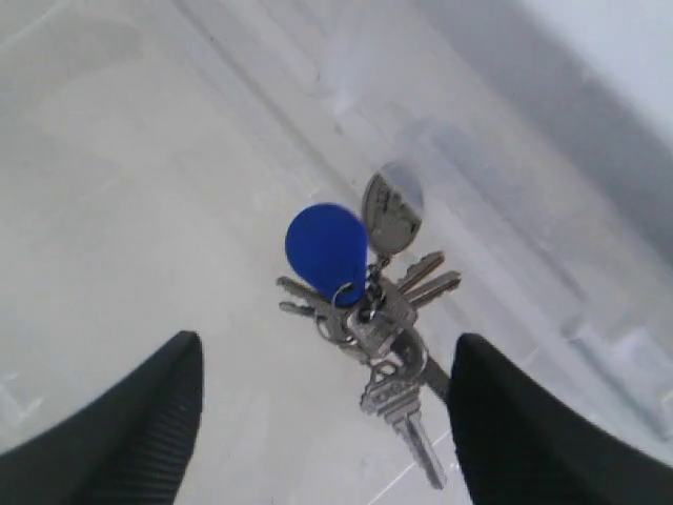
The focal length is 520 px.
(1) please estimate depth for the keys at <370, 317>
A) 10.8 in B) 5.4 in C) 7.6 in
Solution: C
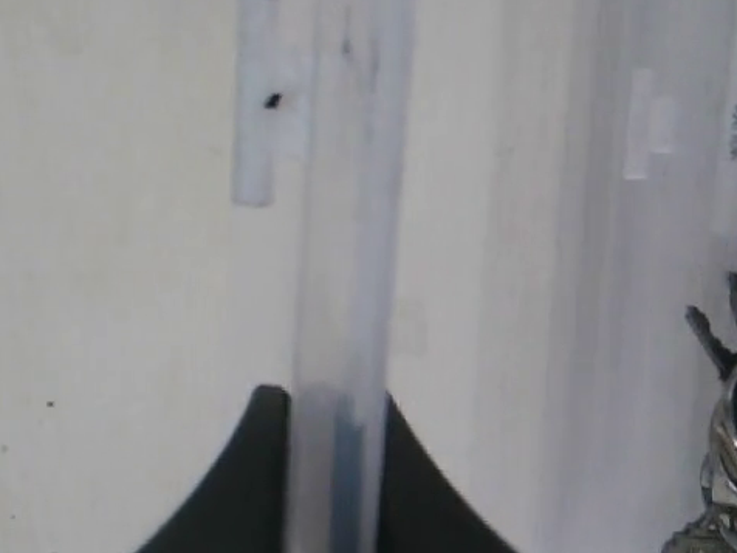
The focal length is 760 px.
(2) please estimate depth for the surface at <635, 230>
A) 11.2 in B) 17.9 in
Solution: A
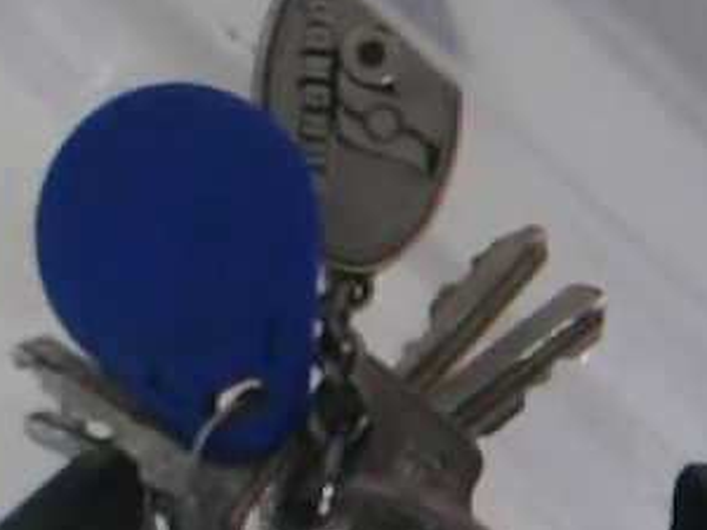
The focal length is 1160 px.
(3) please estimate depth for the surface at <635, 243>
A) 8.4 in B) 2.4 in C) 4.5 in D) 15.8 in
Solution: A
